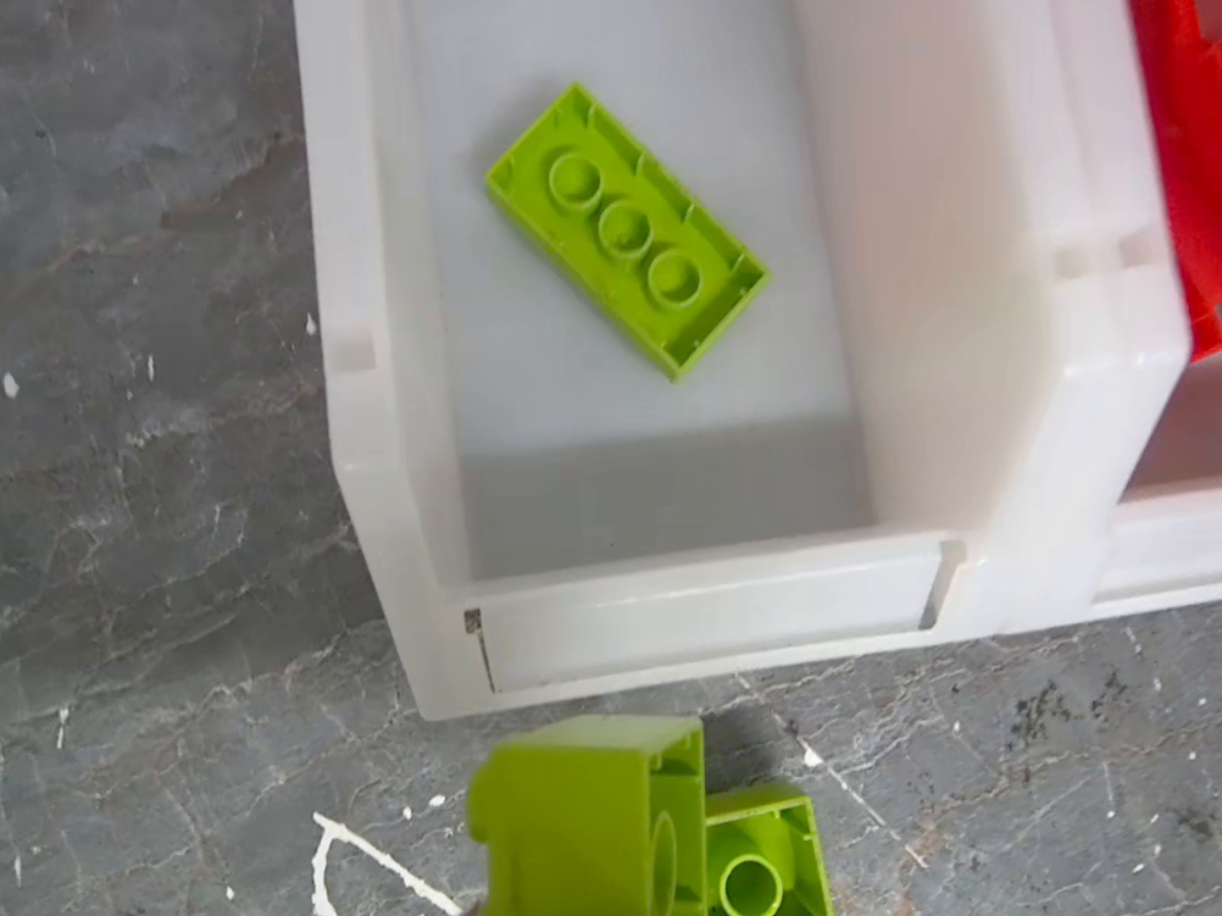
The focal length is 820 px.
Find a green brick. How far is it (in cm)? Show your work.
Location: (601, 206)
Endpoints: (527, 133), (725, 330)
Apparent size = √((725 − 527)² + (330 − 133)²) = 279 px
Physical size ≈ 6.4 cm
Depth = focal length × physical size / apparent size = 820 × 6.4 / 279 = 18.8 cm
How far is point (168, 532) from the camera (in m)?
0.20
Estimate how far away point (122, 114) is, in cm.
20.6
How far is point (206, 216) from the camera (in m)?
0.20
